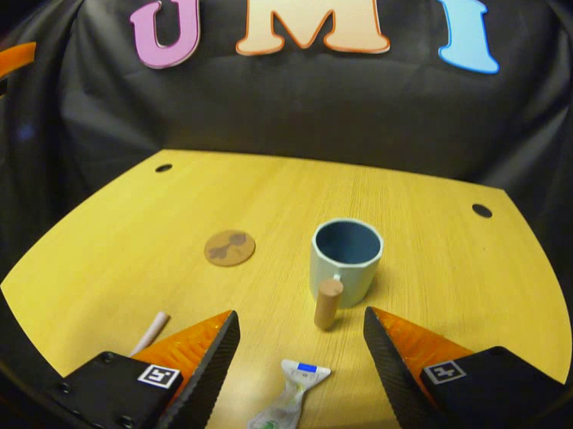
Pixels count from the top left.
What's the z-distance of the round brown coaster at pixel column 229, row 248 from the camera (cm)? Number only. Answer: 37.0
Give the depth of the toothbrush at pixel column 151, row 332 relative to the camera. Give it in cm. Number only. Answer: 23.9
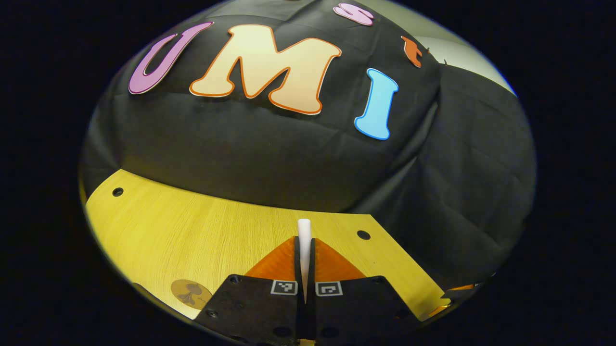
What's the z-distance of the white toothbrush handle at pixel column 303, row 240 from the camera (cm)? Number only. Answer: 12.9
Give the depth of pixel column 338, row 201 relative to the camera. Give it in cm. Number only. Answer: 60.7
